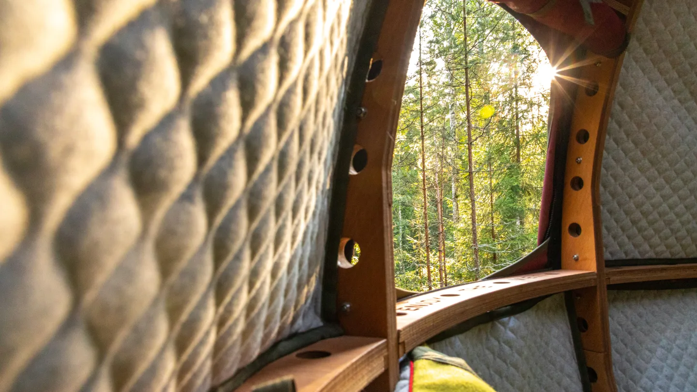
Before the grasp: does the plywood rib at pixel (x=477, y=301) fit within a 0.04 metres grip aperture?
no
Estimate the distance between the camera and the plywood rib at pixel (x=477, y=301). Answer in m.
1.59
